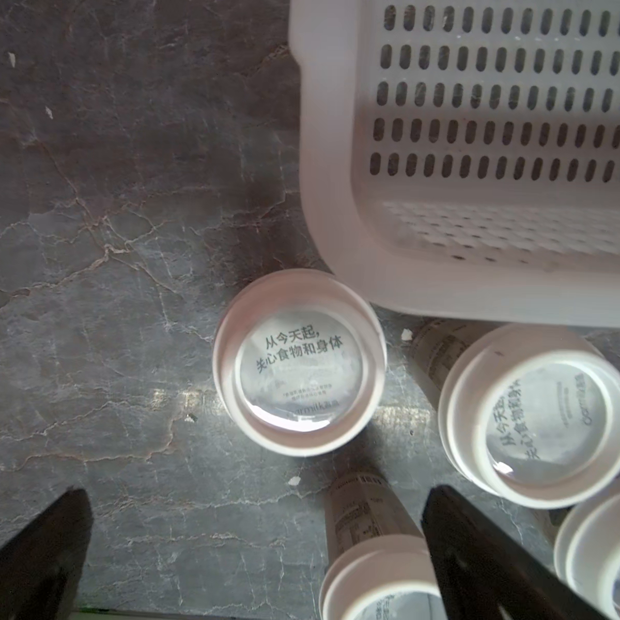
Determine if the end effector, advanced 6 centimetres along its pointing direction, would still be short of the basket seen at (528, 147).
yes
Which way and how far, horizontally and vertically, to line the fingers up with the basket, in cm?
right 14.4 centimetres and up 7.6 centimetres
